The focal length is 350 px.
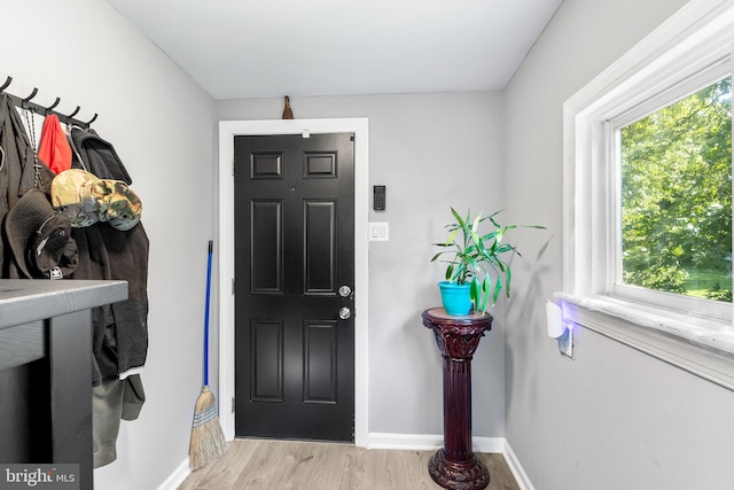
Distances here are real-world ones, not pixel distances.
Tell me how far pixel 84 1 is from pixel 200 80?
2.62 ft

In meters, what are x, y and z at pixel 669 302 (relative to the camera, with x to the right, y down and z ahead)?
(0.90, 0.17, 1.03)

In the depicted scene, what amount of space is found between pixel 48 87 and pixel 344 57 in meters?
1.30

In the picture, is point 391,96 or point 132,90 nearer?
point 132,90

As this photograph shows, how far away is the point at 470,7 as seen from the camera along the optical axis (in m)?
1.51

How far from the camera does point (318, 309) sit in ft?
7.74

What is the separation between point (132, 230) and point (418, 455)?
82.1 inches

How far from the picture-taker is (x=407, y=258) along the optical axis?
7.63 feet

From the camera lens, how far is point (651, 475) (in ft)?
3.19

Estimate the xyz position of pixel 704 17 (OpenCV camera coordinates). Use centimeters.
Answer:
(78, -52, 80)

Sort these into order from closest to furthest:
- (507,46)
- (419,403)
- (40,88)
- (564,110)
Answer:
(40,88) < (564,110) < (507,46) < (419,403)

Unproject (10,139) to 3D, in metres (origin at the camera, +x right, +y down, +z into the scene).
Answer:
(-1.05, -0.31, 1.02)

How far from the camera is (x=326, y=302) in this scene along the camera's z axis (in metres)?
2.36

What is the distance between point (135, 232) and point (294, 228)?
1.06 metres

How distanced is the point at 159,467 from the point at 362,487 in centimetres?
109

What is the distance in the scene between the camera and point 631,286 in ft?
4.00

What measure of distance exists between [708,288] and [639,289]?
269mm

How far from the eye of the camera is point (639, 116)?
1.19 meters

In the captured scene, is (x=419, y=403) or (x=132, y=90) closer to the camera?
(x=132, y=90)

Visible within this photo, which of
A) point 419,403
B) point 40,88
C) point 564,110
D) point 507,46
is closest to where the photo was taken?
point 40,88

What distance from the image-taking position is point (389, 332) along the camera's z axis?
2338 millimetres

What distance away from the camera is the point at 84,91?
4.52 feet

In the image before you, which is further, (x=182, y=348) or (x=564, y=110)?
(x=182, y=348)
